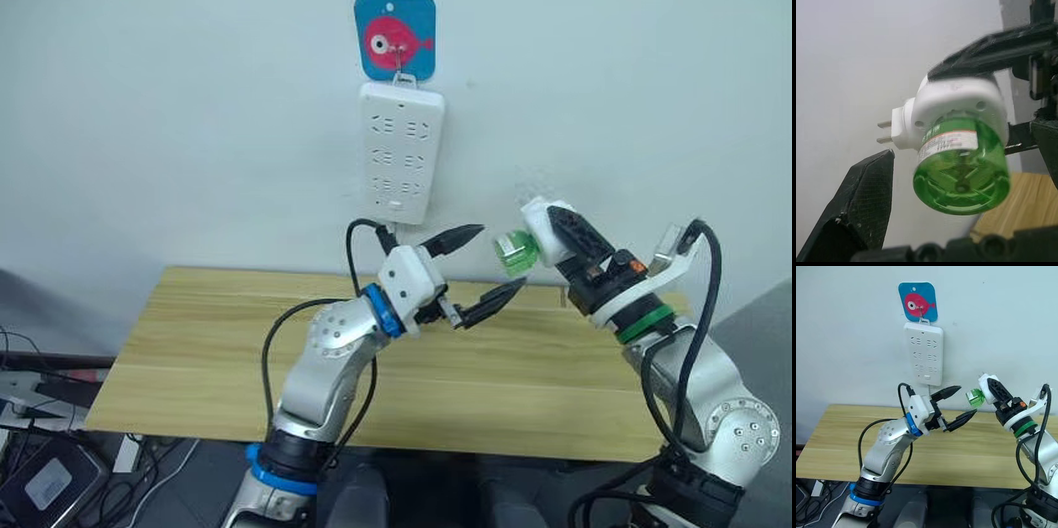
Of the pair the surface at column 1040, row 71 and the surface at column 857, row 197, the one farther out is the surface at column 1040, row 71.
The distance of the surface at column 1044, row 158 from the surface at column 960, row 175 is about 3.6 cm.
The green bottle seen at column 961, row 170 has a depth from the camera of 8.9 cm.
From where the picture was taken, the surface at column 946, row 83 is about 10.3 cm away.
